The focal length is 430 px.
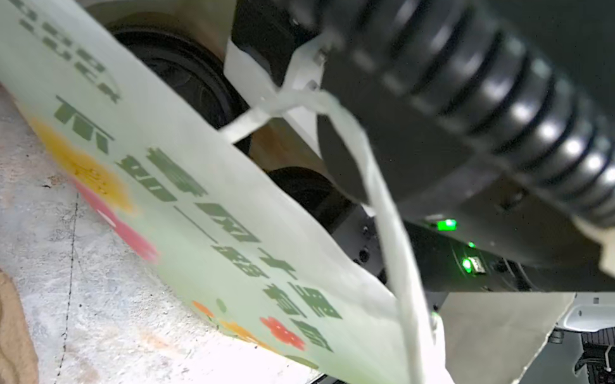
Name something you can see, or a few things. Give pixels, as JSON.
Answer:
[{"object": "round black lid", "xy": [180, 73]}]

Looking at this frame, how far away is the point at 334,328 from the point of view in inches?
5.82

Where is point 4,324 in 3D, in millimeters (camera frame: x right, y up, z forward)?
(-144, -62, 251)

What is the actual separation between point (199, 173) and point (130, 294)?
0.24m

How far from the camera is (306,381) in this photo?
1.335 ft

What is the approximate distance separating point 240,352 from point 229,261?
23.3 cm

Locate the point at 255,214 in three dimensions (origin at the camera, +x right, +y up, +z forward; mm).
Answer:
(-13, -6, 129)

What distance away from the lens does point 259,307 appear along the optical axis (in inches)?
7.26

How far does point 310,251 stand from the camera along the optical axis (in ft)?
0.41

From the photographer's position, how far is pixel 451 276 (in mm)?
153

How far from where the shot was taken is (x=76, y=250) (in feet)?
1.07

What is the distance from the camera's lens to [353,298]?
4.96 inches

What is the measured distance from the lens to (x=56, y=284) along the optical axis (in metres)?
0.32
